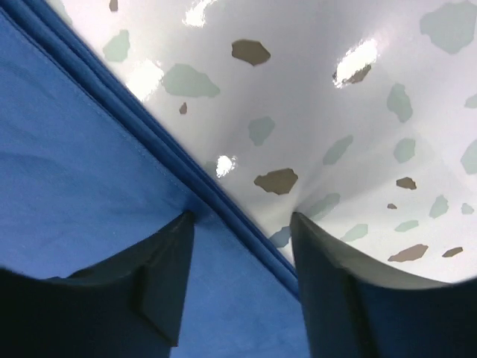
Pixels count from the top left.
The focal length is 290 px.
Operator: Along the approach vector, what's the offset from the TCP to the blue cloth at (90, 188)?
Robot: 0.007 m
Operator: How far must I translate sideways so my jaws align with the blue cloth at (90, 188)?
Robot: 0.074 m to the left
